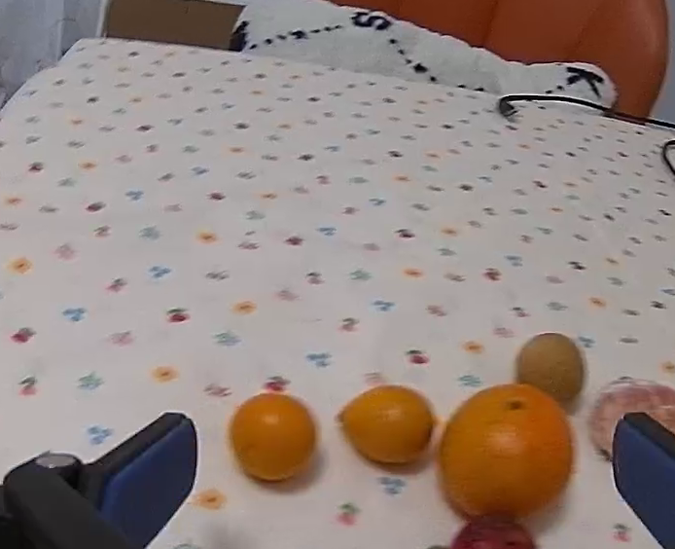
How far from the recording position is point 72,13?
1.411m

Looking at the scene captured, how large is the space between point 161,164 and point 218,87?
118 millimetres

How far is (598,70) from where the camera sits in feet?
2.708

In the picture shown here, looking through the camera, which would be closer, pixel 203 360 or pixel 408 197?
pixel 203 360

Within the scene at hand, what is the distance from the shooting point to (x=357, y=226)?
333 mm

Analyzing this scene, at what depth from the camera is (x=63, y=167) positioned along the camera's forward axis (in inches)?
12.72

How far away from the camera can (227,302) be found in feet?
0.877

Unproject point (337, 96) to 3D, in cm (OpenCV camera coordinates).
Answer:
(-0.1, -11.6, 46.5)

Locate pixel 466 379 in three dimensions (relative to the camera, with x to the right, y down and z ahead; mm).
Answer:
(46, 38, 259)

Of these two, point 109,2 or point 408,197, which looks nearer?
point 408,197

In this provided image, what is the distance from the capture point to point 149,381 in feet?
0.746

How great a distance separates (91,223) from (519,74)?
0.672 metres

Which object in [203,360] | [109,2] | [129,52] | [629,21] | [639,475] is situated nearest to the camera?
[639,475]

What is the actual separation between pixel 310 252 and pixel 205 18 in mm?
1379

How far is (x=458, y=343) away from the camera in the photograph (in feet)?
0.905

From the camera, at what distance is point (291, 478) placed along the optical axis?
207 mm

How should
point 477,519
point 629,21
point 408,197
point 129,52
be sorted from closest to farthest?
point 477,519 < point 408,197 < point 129,52 < point 629,21

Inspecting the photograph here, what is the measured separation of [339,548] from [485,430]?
0.171 feet

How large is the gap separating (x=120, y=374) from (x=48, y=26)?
135.4cm

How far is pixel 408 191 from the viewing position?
1.229 feet

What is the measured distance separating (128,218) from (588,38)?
750mm

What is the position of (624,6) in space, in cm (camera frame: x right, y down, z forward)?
(36.0, -34.2, 82.5)
